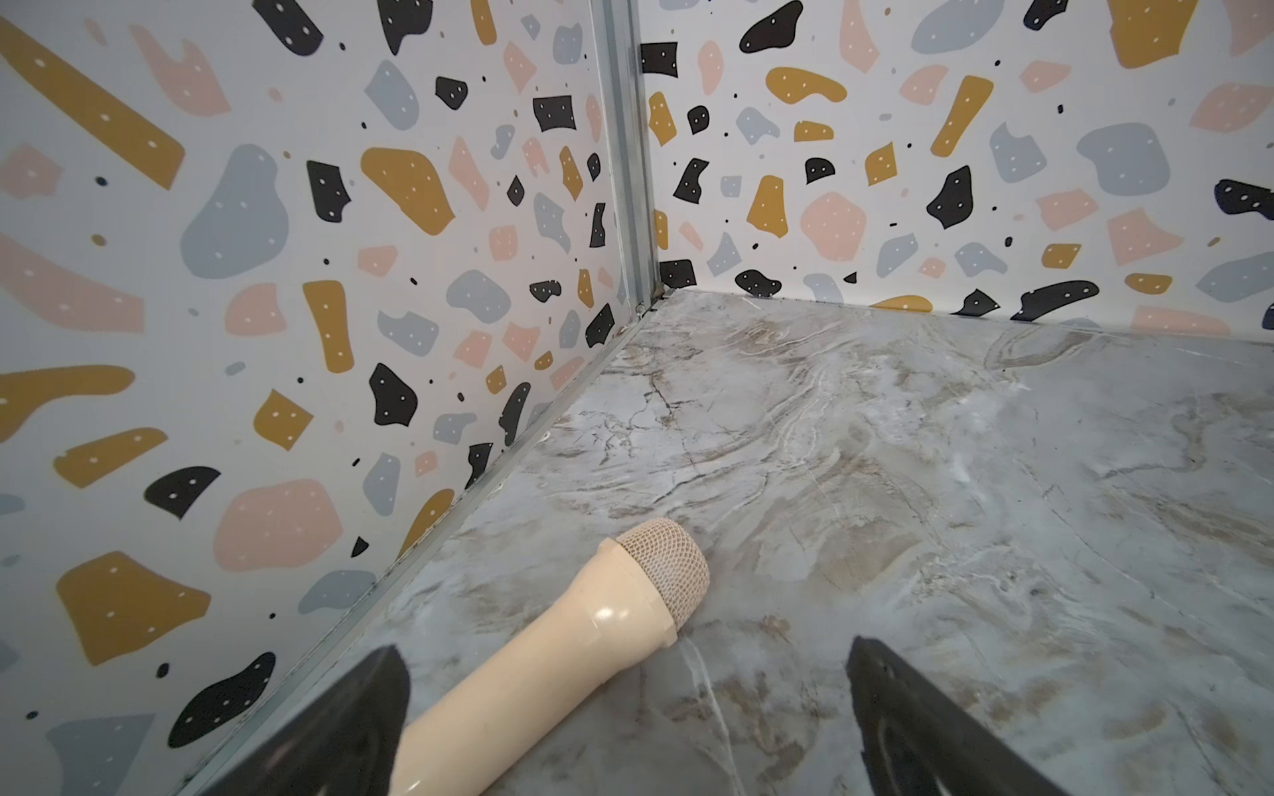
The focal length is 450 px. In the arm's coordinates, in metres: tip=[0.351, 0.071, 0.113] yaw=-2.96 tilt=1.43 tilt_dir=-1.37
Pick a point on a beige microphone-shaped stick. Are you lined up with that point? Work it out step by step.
Beige microphone-shaped stick: pixel (626, 606)
Where the gripper would land if lowered straight down: below the picture
Error right in the picture ~ -0.008 m
Error up in the picture ~ 0.053 m
Picture right, in the arm's axes = (cos(yaw), sin(yaw)) = (cos(-2.96), sin(-2.96)) = (-0.984, -0.181)
Picture up, in the arm's axes = (-sin(yaw), cos(yaw)) = (0.181, -0.984)
Move = error right * picture right + error up * picture up = -0.008 * (-0.984, -0.181) + 0.053 * (0.181, -0.984) = (0.017, -0.051) m
Target = tip + move = (0.351, 0.071) + (0.017, -0.051) = (0.368, 0.020) m
Length of the move = sqrt(0.017**2 + (-0.051)**2) = 0.054 m
Lined up (within 0.02 m)? 0.054 >= 0.02, so no
